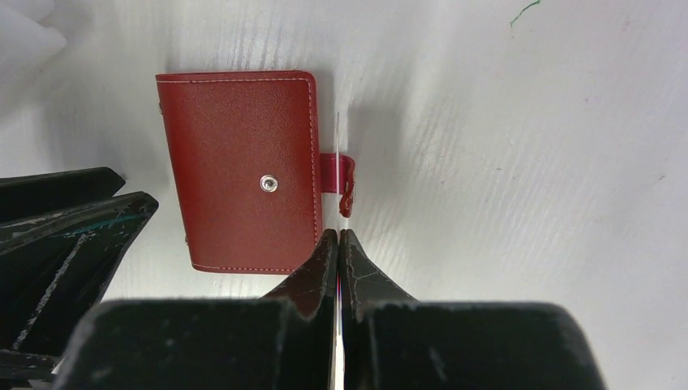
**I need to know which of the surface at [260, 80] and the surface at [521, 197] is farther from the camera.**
the surface at [521, 197]

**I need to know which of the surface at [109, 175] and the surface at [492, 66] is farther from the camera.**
the surface at [109, 175]

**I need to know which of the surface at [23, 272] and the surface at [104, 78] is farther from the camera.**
the surface at [104, 78]

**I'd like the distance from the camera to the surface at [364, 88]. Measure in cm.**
16.8 centimetres

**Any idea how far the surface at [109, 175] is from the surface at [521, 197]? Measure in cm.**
22.0 centimetres

